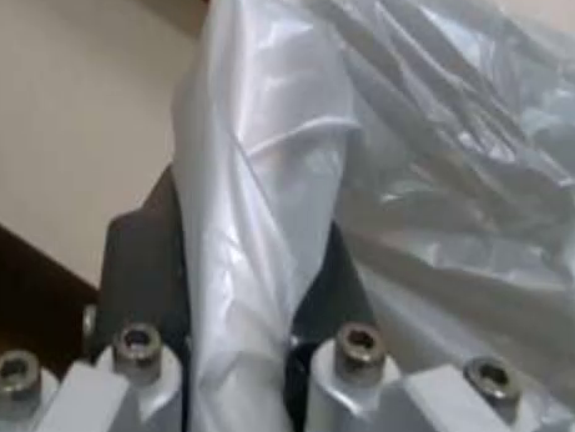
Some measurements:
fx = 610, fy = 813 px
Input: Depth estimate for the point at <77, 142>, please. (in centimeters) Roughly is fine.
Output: 32cm
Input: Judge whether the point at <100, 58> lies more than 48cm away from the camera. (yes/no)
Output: No
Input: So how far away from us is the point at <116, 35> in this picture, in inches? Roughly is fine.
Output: 12in
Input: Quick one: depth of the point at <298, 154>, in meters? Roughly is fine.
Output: 0.12m
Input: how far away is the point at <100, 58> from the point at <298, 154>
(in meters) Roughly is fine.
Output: 0.21m
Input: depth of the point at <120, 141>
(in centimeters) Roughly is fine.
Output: 32cm
